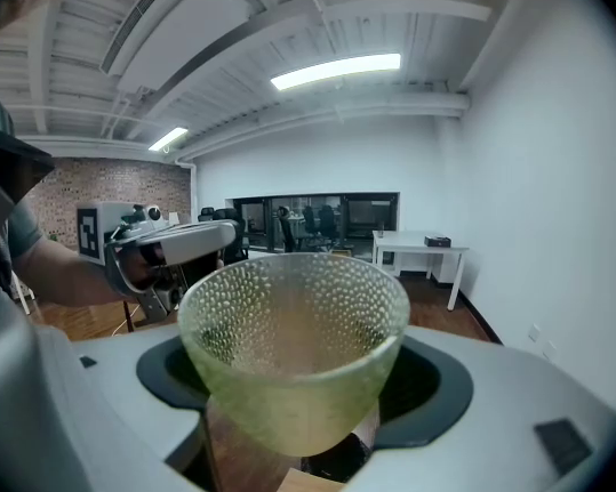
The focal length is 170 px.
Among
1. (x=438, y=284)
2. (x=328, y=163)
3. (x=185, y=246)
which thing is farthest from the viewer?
(x=328, y=163)

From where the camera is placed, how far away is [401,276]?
272.3cm

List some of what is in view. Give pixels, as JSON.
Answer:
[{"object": "cup", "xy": [293, 339]}]

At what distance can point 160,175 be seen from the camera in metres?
3.242

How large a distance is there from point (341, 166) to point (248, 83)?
6.480 feet

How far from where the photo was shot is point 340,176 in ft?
9.103

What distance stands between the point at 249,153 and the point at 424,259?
3875 millimetres

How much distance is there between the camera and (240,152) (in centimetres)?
330.1

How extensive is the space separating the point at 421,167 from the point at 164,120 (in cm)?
475.0

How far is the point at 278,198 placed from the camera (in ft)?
11.250

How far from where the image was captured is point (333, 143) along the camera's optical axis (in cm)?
265.9

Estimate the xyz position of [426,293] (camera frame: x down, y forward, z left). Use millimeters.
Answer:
(671, 2117, -1625)

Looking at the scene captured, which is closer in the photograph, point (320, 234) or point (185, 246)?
point (185, 246)

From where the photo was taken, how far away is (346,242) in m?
3.409

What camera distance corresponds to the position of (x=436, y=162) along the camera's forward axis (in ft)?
7.141

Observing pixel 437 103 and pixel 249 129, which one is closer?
pixel 437 103

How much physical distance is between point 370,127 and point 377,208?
1.400 metres

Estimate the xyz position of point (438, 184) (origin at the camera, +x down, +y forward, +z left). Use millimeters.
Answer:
(-908, 2239, -2014)
